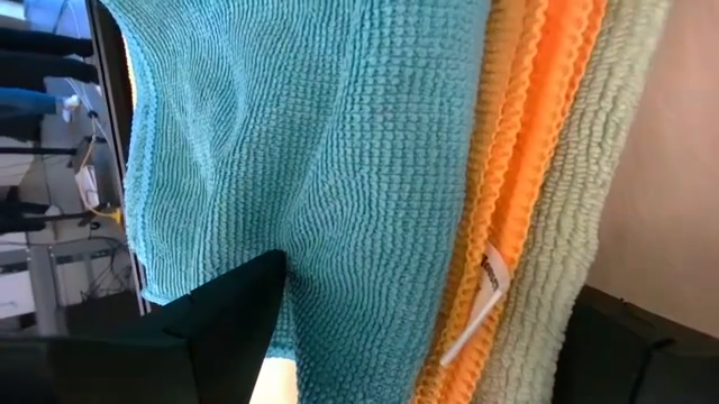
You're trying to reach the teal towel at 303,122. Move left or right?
left
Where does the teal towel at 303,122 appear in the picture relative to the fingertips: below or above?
above
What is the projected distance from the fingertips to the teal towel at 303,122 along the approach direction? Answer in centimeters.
1.0
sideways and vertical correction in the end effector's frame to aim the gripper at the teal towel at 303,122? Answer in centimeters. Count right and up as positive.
-2.7, 4.2
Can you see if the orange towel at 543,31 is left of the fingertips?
no
